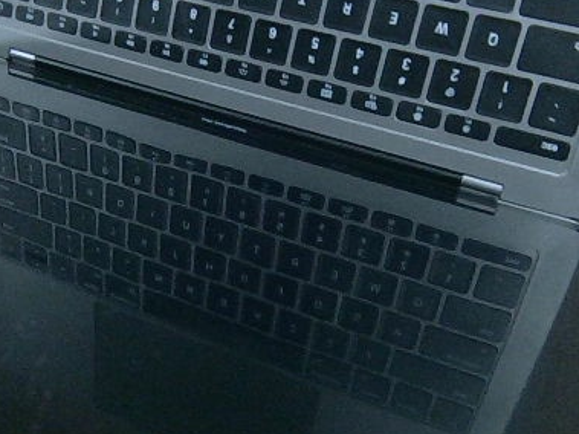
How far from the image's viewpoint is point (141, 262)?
0.574ft

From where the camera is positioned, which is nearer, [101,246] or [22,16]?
[101,246]

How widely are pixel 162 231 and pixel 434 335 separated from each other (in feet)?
0.26

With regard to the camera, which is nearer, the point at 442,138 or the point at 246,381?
the point at 246,381

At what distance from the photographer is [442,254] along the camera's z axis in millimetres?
213

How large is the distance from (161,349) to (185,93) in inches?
7.44

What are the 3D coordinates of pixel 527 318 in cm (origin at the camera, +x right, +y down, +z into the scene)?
(6.1, 2.6, 18.4)

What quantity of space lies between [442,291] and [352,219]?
47 millimetres

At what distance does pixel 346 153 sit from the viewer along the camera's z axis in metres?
0.29

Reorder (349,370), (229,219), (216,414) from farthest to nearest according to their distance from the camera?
(229,219) > (349,370) > (216,414)

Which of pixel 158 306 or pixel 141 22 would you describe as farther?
pixel 141 22

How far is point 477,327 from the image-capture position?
175mm

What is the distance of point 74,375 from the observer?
0.422 ft

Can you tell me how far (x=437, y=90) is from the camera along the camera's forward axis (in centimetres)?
27.4

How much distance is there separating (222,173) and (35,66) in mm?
146

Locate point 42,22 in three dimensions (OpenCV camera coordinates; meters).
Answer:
(-0.117, -0.092, 0.331)

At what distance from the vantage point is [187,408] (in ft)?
0.41

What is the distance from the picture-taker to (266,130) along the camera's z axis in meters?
0.30

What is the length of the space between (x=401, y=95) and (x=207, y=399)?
180 millimetres

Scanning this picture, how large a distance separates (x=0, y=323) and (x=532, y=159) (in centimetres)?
19.9

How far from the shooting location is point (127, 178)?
8.93 inches

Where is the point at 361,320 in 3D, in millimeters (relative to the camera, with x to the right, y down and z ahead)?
(17, 24, 168)

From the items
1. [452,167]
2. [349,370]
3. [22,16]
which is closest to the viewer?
[349,370]
